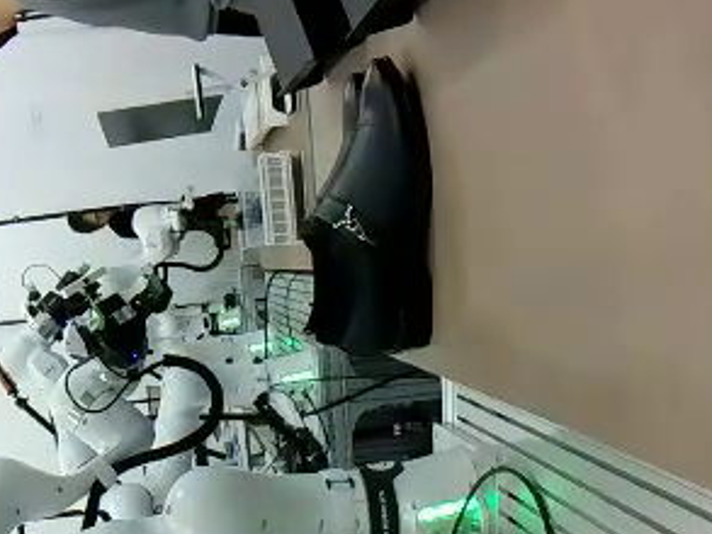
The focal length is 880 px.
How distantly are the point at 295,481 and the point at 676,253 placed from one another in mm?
715

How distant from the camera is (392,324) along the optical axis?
791 millimetres

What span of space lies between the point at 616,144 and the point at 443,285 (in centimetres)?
32.0

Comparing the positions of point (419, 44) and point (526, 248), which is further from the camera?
point (419, 44)

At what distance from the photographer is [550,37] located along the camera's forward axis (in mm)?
531

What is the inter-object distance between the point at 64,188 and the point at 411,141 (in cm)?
417.8

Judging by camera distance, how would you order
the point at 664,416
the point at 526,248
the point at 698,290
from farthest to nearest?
the point at 526,248, the point at 664,416, the point at 698,290

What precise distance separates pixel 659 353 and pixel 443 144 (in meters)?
0.350

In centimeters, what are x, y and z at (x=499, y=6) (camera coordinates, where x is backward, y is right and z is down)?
(-59.9, 10.3, -18.5)

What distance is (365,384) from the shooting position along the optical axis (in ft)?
6.983

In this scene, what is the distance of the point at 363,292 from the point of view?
2.562 ft

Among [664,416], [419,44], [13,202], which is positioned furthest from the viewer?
[13,202]

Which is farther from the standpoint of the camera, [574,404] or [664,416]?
[574,404]

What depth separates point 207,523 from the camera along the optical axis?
963mm

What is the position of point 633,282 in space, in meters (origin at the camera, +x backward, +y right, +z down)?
(-0.462, 0.150, 0.005)

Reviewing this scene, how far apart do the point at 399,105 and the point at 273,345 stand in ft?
6.390

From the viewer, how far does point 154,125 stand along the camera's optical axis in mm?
2690

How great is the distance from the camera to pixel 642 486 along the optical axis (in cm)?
70.7

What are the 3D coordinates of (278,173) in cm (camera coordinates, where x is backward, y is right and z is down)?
(-234.1, -20.3, -25.2)

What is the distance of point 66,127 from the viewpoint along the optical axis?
459.0 centimetres

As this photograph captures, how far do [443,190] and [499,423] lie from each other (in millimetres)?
372

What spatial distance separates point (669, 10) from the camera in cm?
40.2
